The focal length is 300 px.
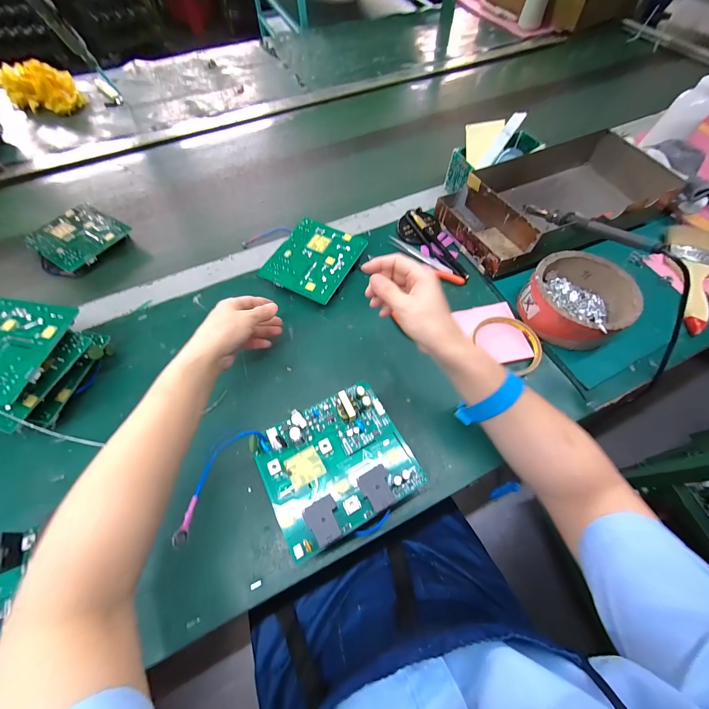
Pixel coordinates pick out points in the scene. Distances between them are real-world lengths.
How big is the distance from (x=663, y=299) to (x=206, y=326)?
0.587 m

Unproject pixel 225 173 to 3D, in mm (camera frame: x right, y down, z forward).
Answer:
(-253, -357, 597)

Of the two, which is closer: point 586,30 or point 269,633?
point 269,633

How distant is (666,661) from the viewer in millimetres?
176

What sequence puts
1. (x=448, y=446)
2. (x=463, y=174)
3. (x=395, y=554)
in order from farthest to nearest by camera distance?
(x=463, y=174) → (x=395, y=554) → (x=448, y=446)

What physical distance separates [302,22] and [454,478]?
1.355m

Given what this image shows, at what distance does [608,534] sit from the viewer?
229 millimetres

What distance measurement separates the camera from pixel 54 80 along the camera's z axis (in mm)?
680

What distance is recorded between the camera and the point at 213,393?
364 millimetres

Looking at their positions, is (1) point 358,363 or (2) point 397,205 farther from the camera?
(2) point 397,205

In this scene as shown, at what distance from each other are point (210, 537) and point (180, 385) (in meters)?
0.163

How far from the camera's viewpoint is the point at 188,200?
0.568 m

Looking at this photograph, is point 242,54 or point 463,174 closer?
point 463,174

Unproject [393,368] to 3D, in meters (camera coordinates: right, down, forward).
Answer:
(0.050, 0.018, 0.387)

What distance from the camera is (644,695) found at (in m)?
0.167

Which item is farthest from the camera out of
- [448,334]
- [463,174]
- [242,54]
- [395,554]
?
[242,54]

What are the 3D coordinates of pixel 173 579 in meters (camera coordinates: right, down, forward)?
(-0.170, 0.212, 0.284)

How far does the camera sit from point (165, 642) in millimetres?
264

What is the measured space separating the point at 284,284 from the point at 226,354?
169 mm

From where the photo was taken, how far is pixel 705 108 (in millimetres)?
488

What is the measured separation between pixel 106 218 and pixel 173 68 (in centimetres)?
63.4

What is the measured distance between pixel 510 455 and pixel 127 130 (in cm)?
98.6

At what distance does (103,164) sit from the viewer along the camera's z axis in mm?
619
